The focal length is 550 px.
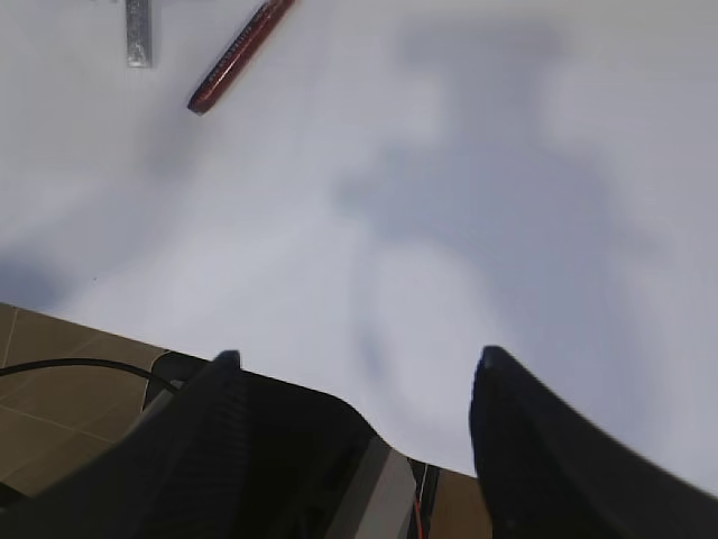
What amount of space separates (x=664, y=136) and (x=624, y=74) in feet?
0.148

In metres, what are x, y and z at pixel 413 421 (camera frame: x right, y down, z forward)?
(0.033, 0.110, 0.350)

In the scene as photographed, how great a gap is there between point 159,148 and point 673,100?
1.099ft

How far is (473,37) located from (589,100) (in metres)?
0.083

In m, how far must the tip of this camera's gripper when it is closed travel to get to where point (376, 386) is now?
0.243

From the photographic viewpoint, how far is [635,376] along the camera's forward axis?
33.1cm

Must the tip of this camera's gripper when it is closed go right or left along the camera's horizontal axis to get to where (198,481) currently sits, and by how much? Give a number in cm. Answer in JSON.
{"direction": "left", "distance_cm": 2.5}

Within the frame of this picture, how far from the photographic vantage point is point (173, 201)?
0.384 metres

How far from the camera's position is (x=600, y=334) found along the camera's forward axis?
33.5 centimetres

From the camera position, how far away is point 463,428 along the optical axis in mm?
345

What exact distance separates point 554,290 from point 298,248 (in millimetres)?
165

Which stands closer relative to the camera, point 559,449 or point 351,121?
point 559,449

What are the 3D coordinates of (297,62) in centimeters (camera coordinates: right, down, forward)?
(-4.3, -12.6, 37.6)

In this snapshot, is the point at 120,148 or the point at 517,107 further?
the point at 120,148

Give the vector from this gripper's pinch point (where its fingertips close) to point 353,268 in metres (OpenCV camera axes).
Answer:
(-0.004, -0.011, 0.240)

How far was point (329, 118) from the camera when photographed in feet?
1.213

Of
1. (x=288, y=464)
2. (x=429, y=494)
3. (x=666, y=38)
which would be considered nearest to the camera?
(x=666, y=38)

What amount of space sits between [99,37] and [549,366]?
15.06 inches

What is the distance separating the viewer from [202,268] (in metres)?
0.378

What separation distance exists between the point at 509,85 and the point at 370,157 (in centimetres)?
9.9

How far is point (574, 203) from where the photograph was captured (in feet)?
1.121

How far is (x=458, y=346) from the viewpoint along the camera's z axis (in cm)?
34.8

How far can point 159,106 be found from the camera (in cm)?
39.0

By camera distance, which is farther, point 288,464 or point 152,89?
point 288,464

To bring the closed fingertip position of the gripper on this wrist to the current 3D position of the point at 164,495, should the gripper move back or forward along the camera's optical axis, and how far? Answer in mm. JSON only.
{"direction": "back", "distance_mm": 48}

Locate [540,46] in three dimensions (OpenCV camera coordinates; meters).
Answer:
(0.113, -0.127, 0.351)

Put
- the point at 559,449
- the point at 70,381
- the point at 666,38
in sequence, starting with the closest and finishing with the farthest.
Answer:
the point at 559,449, the point at 666,38, the point at 70,381
